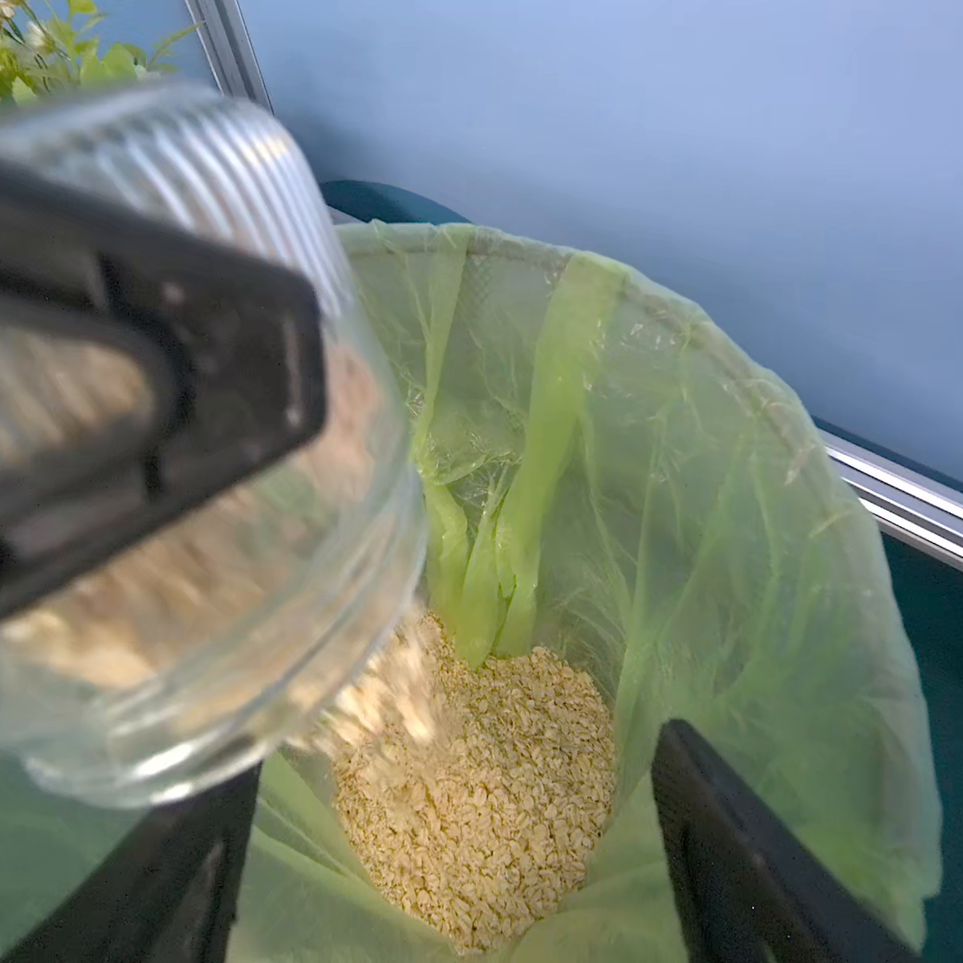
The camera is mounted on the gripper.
Q1. What's the straight-line gap from fingertip to the green bag seen at [593, 383]? Round it.
A1. about 17 cm

